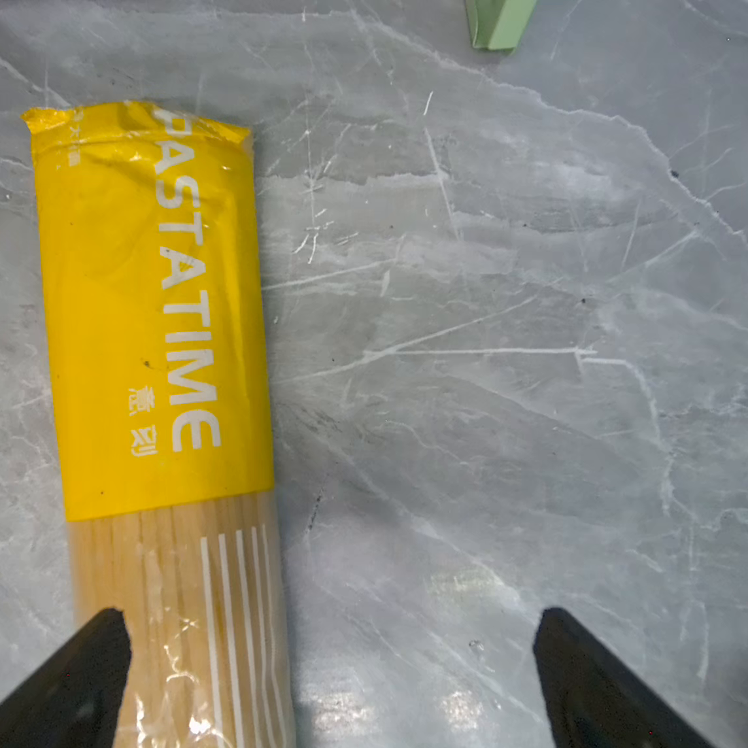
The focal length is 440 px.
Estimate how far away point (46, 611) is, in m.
0.168
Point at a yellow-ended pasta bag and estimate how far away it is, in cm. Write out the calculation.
Pixel: (142, 172)
Opposite edges: (59, 455), (271, 437)
Apparent size = √((271 − 59)² + (455 − 437)²) = 213 px
Real size ≈ 7.2 cm
Depth = focal length × real size ÷ apparent size = 440 × 7.2 ÷ 213 = 14.9 cm
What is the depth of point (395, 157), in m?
0.199
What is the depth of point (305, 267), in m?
0.191
